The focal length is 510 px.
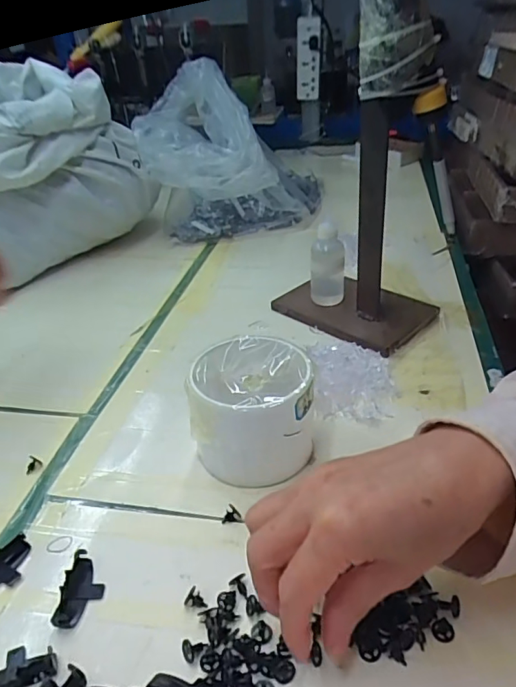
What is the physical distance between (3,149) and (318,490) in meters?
0.529

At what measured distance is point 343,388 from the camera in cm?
42.8

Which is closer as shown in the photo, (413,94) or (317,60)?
(413,94)

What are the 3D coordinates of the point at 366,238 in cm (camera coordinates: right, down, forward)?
(10.5, -10.1, 48.6)

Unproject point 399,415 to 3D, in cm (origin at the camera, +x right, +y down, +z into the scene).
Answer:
(11.3, 5.7, 40.4)

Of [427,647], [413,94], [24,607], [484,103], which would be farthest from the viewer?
[484,103]

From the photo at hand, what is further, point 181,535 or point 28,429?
point 28,429

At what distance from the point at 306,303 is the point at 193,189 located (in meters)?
0.254

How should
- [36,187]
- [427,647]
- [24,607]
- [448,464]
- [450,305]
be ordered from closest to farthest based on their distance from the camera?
[448,464] → [427,647] → [24,607] → [450,305] → [36,187]

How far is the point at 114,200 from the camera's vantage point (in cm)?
67.2

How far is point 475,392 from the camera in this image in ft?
1.389

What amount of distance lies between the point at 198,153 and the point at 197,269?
146mm

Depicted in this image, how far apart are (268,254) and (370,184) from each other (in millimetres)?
266

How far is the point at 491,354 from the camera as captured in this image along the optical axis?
1.541ft

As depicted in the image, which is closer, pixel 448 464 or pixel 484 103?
pixel 448 464

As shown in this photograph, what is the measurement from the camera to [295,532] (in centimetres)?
23.2

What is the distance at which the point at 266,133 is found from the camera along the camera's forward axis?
123.0 centimetres

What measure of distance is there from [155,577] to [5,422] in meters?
0.209

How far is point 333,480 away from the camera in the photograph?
0.231 m

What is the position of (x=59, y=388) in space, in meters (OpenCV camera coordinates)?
(-0.184, 0.042, 0.467)

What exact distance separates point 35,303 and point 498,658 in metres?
0.541

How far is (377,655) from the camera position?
0.255 metres

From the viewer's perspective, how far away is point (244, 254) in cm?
70.5
